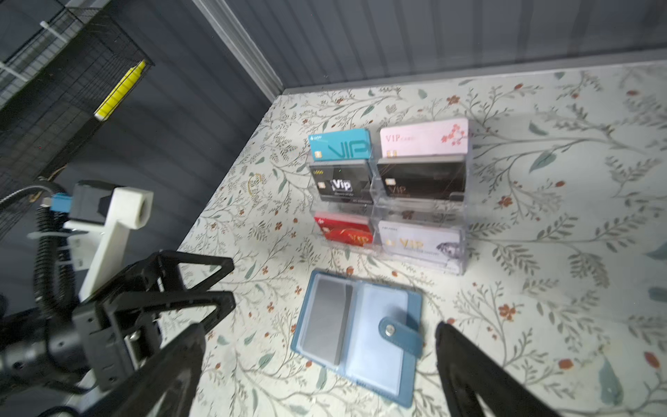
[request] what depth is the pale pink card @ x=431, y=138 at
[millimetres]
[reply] Estimated at 238 millimetres.
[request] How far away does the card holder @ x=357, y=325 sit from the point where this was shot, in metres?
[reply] 0.280 metres or so.
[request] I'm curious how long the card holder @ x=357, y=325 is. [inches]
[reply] close to 6.3 inches
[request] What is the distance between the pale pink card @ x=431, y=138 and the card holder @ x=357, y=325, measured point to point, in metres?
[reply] I get 0.214 metres.
